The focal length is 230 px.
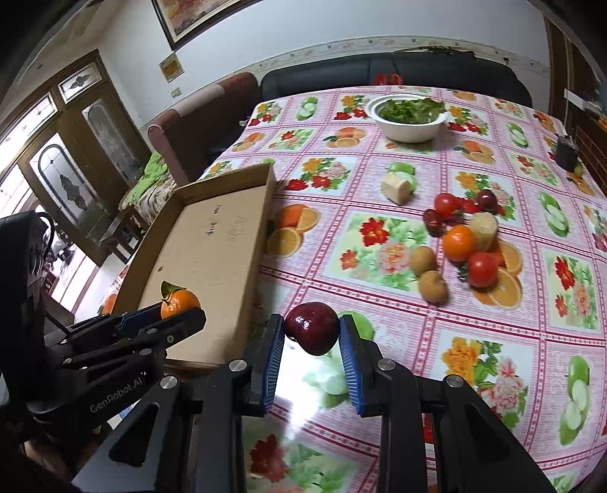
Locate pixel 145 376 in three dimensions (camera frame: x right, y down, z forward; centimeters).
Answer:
(-7.7, 5.4, 8.0)

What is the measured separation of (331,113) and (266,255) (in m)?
0.389

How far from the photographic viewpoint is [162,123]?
3.132 ft

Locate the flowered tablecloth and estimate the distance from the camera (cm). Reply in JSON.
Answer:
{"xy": [403, 338], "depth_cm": 17.3}

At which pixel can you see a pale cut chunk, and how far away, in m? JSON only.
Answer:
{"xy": [484, 226], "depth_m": 0.178}

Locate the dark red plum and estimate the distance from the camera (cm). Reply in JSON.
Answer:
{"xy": [312, 333], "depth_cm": 11.0}

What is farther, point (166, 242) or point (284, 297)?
point (166, 242)

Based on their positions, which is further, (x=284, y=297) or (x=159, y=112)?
(x=159, y=112)

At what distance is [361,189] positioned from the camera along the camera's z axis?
299mm

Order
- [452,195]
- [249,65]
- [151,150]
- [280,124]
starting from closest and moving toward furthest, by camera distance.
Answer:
[452,195], [280,124], [249,65], [151,150]

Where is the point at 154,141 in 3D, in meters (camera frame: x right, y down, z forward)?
(-0.933, -0.717, 1.036)

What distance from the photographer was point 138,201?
1.698 metres

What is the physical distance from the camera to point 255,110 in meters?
0.549

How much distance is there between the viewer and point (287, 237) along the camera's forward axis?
0.278m

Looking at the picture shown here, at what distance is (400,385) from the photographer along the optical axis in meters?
0.065

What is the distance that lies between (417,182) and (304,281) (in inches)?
7.95

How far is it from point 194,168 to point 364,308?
1.465m

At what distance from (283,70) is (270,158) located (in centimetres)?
147.6

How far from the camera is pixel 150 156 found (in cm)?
251.2

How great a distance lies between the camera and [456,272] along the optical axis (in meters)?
0.193
